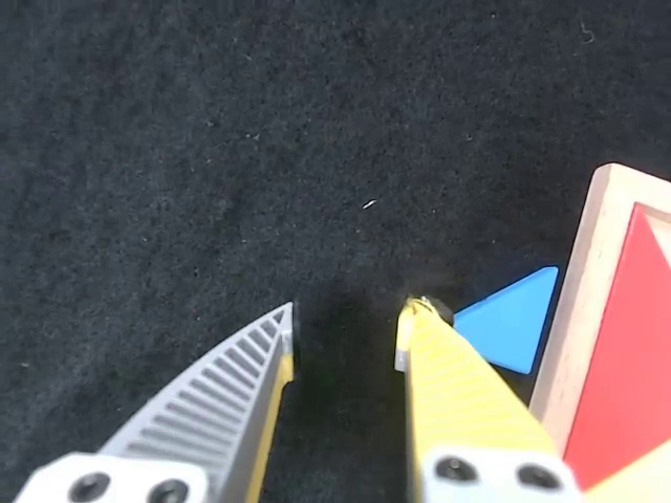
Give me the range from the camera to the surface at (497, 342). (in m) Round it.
Roughly 0.14 meters.
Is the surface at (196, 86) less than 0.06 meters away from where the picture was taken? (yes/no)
No.
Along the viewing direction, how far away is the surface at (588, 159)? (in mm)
Roughly 154 millimeters.
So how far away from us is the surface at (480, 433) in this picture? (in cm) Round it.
Roughly 8 centimeters.
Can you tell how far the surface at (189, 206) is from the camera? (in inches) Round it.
Roughly 6 inches.
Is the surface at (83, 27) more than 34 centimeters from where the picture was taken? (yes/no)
No.
